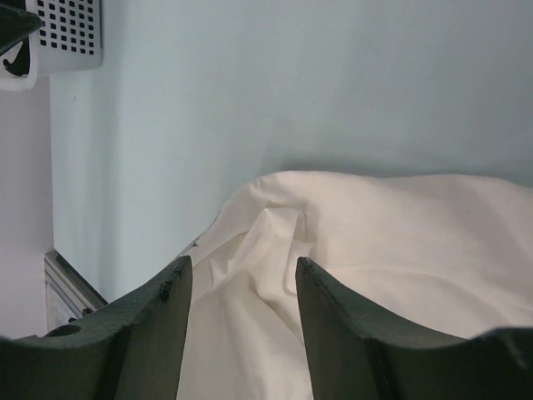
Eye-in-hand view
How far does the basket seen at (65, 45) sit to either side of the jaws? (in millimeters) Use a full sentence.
Measured sideways from the fingers, the position of the basket seen at (65, 45) is 230 millimeters to the left.
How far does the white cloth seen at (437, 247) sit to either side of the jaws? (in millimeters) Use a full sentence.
Measured sideways from the fingers, the position of the white cloth seen at (437, 247) is 127 millimeters to the right.
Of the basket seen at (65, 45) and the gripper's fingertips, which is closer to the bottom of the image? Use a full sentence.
The gripper's fingertips are nearer the bottom of the image than the basket seen at (65, 45).
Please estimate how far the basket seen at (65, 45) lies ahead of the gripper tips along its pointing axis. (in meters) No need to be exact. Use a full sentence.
The axial distance from the jaws to the basket seen at (65, 45) is 0.38 meters.
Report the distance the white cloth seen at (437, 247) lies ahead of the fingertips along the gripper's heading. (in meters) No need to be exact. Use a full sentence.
Counting only the direction the gripper points, the white cloth seen at (437, 247) is ahead of the jaw tips by 0.05 meters.
